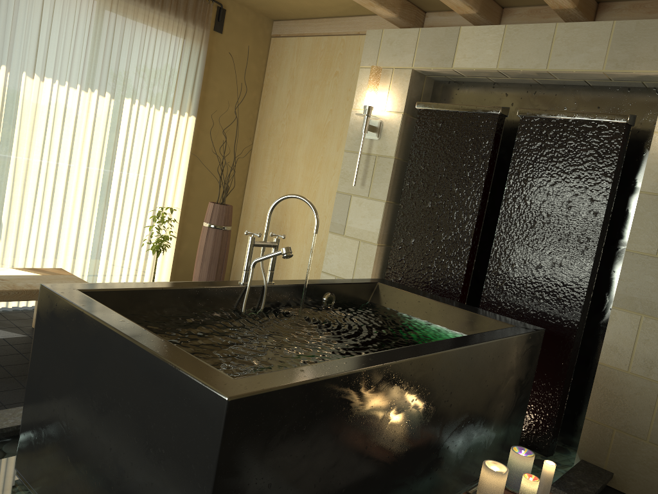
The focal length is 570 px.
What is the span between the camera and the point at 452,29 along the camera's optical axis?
3.71 metres

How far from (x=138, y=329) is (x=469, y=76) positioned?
290cm

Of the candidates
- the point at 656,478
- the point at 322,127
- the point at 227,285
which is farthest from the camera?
the point at 322,127

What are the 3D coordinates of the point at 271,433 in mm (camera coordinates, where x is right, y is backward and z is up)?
(-151, -1499, -514)

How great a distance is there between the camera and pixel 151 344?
1.62m

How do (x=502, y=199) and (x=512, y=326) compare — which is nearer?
(x=512, y=326)

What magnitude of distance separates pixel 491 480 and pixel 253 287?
1306mm

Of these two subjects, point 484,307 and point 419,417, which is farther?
point 484,307

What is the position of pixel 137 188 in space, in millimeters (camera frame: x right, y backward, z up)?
(-1528, -4539, 394)

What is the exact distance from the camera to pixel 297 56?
506 centimetres

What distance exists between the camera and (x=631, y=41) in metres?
3.02

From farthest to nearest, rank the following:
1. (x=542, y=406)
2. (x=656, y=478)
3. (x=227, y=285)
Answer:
(x=542, y=406), (x=656, y=478), (x=227, y=285)

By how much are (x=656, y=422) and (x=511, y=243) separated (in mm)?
1182

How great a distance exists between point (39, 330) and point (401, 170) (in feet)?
8.75

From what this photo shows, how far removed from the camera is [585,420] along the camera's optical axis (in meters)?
3.08

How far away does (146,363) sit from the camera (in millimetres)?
1581

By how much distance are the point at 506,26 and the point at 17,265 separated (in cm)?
360

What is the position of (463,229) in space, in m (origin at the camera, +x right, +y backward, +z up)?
(0.85, -3.61, 0.06)

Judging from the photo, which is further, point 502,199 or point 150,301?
point 502,199

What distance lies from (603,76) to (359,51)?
2.02 m

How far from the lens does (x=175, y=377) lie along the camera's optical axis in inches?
58.9

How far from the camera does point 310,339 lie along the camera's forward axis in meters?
2.38

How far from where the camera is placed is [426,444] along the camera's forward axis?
221cm
